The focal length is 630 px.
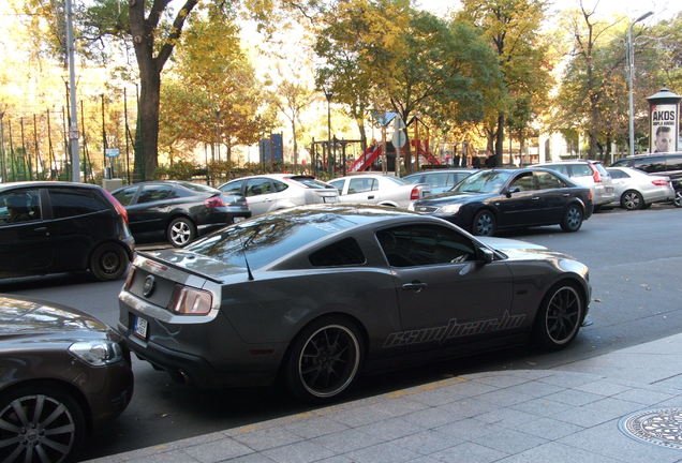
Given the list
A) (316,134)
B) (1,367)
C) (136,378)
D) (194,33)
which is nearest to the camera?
(1,367)

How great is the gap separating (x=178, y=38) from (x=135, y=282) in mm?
18606

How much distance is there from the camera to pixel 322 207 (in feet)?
19.4

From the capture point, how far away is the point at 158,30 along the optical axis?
68.7 feet

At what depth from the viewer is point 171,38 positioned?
21.6 metres

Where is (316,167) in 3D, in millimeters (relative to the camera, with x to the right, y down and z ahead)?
(-1212, -3206, 31672)

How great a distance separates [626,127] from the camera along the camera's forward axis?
4547 cm

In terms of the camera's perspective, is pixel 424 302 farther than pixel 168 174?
No

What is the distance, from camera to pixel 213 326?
433 cm

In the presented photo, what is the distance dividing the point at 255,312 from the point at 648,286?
6918mm

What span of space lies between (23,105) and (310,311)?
171 ft

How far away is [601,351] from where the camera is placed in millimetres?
6203

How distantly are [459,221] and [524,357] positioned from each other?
815 cm

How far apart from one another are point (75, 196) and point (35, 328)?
6.54 meters

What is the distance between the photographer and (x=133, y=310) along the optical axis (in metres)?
4.92

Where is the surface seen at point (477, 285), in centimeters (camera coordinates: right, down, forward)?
(120, 48, 555)

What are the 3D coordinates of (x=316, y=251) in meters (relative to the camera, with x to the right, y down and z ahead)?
(-0.19, 0.15, 4.89)

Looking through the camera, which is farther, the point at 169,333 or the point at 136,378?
the point at 136,378

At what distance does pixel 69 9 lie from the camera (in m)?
17.9

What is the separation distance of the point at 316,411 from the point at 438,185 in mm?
14793

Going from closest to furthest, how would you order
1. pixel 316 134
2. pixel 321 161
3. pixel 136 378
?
pixel 136 378
pixel 321 161
pixel 316 134

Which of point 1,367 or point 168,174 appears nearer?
point 1,367

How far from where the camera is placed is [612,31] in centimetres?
5250
